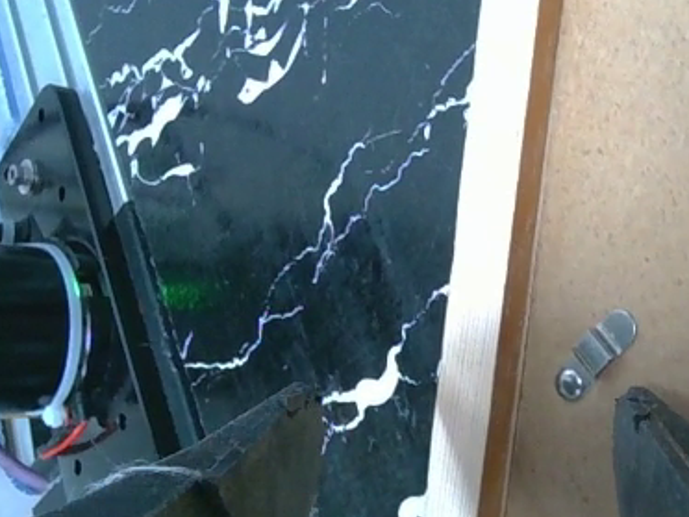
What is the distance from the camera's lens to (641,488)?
11.2cm

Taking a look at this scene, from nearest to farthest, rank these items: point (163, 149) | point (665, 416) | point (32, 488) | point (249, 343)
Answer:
1. point (665, 416)
2. point (249, 343)
3. point (163, 149)
4. point (32, 488)

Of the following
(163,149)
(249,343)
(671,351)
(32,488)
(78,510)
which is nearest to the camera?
(78,510)

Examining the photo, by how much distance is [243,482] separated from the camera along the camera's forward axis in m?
0.106

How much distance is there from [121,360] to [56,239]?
2.18 inches

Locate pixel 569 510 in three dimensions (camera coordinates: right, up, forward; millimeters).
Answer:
(45, -51, 154)

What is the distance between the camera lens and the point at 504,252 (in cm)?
16.5

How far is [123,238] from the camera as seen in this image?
0.322 metres

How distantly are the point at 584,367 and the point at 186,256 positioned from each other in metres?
0.168

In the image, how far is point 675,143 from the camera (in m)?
0.142

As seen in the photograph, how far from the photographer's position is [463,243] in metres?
0.175

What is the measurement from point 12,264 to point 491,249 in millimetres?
199

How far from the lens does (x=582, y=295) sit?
0.155m

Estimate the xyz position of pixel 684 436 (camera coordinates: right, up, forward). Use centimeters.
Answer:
(4.7, -2.5, 10.4)

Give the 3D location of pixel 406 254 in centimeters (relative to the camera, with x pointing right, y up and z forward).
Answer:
(1.7, 0.1, 20.8)

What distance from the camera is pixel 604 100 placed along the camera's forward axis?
0.154 metres

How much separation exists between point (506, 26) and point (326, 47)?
0.078 meters

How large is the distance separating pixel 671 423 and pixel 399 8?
141 millimetres

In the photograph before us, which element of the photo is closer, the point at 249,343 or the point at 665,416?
the point at 665,416

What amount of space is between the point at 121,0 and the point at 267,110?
4.24 inches

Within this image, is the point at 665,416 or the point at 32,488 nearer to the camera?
the point at 665,416

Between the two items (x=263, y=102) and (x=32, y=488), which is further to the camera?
(x=32, y=488)

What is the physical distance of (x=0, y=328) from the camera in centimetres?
29.3
